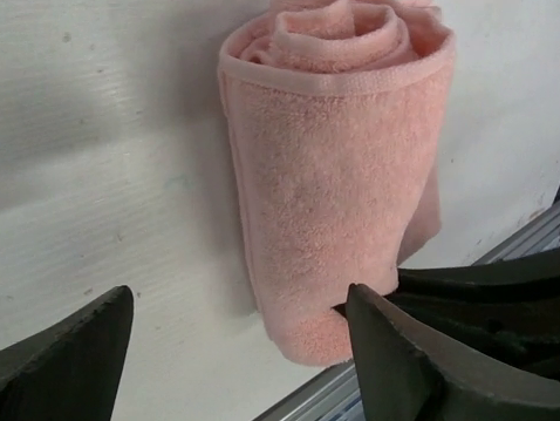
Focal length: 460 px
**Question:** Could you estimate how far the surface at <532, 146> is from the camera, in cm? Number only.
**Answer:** 49.3

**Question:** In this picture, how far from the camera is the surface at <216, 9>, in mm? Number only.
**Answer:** 190

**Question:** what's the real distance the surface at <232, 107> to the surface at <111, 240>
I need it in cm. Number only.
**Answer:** 8.3

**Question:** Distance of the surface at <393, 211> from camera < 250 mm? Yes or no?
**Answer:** yes

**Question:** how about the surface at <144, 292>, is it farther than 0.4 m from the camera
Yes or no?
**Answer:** no

